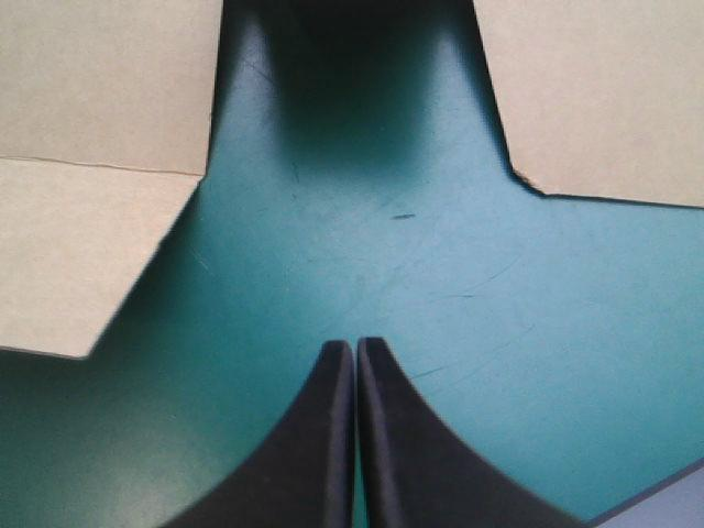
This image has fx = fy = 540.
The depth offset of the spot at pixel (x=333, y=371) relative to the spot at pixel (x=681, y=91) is -13.2 cm.
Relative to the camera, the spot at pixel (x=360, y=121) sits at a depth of 23.3 cm.
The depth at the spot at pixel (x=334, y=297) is 21.4 cm.
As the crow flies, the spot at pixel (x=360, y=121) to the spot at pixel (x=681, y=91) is 13.6 cm.
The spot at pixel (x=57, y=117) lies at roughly 23.8 cm from the camera.
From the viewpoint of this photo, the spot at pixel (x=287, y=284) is 21.6 cm away.
